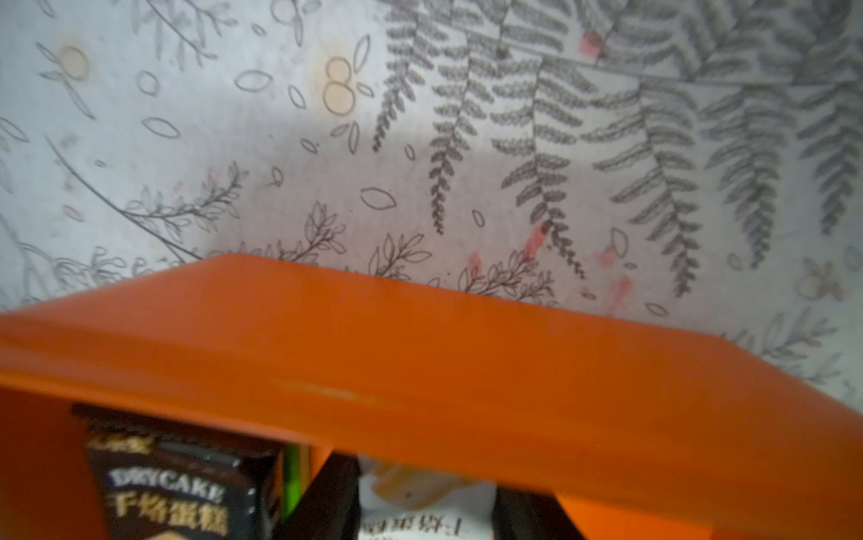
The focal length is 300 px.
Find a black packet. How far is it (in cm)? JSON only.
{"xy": [187, 480], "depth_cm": 7.2}
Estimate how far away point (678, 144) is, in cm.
7.8
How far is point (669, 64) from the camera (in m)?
0.074
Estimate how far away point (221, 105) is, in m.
0.085
